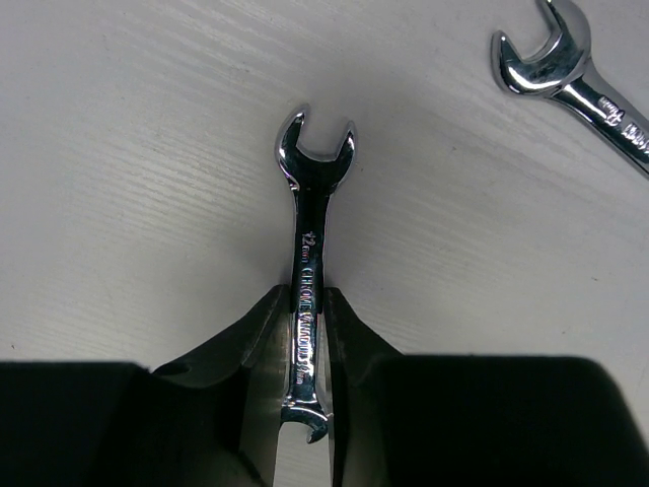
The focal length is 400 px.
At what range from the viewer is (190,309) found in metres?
0.152

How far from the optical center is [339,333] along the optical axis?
98mm

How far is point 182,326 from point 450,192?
0.112 meters

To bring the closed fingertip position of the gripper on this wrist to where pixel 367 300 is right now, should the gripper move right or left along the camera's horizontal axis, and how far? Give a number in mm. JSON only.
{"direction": "right", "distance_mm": 23}

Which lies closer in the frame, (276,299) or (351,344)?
(351,344)

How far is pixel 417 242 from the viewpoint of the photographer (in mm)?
139

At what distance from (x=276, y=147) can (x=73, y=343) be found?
4.63 inches

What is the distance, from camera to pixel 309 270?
13.9 centimetres

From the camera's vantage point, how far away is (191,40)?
0.352ft

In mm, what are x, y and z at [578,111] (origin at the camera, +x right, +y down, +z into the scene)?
(77, -41, 117)

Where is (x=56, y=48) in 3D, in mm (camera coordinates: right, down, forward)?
(-73, -55, 108)

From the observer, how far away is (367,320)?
155 millimetres

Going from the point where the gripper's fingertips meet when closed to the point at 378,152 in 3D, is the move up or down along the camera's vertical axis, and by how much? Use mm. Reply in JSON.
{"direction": "up", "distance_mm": 47}

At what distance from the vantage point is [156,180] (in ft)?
0.415

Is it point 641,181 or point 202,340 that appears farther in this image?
point 202,340

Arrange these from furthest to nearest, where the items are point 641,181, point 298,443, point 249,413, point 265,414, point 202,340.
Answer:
point 298,443 → point 202,340 → point 641,181 → point 265,414 → point 249,413

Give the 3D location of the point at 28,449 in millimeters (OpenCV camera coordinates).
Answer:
(-22, 15, 30)

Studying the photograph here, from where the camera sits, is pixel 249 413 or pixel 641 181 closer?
pixel 249 413

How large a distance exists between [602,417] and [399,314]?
12.4 centimetres

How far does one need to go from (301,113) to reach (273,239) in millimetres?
44

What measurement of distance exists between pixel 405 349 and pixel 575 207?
0.267 ft

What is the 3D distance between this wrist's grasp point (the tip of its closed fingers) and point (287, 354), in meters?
0.025

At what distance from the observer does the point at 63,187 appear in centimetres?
12.7

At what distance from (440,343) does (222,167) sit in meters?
0.109

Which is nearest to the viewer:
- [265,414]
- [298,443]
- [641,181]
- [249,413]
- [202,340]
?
[249,413]

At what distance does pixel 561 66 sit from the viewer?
110mm

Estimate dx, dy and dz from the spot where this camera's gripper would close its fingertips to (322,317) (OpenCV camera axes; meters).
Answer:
(0.007, 0.008, 0.000)
